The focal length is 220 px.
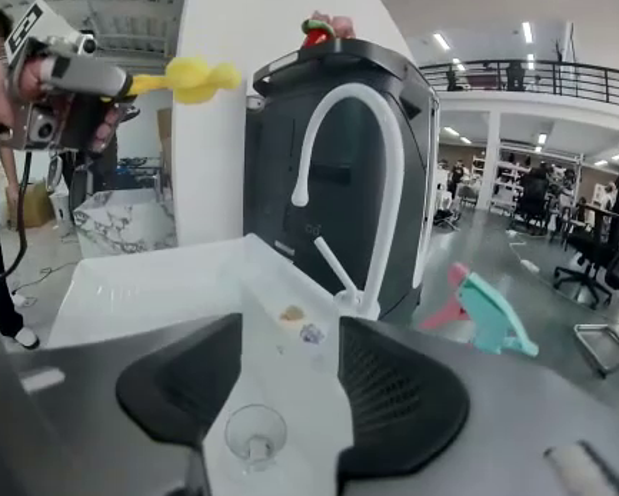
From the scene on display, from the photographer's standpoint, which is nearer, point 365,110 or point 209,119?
point 365,110

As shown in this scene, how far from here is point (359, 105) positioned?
0.433 m

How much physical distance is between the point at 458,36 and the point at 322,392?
661.2 cm

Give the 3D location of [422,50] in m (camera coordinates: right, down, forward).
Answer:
(3.021, -4.819, 3.780)

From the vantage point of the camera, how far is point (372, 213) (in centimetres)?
50.7

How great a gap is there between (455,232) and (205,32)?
325.1 cm

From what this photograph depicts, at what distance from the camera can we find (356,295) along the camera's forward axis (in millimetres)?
254

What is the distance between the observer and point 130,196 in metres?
0.916

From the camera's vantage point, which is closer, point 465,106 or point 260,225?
point 260,225

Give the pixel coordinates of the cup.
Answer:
[255,433]

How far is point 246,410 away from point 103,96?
482 mm

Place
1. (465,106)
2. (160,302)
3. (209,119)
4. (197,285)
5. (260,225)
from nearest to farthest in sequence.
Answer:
(160,302) < (197,285) < (209,119) < (260,225) < (465,106)

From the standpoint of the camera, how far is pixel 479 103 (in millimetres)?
3358

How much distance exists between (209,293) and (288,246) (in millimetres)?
291

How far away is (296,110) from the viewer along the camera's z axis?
0.539 meters

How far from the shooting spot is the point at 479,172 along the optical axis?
4.229 m

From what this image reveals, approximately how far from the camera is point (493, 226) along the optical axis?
2.964m

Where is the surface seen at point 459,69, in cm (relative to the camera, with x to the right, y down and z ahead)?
(372.1, -403.9, 351.7)
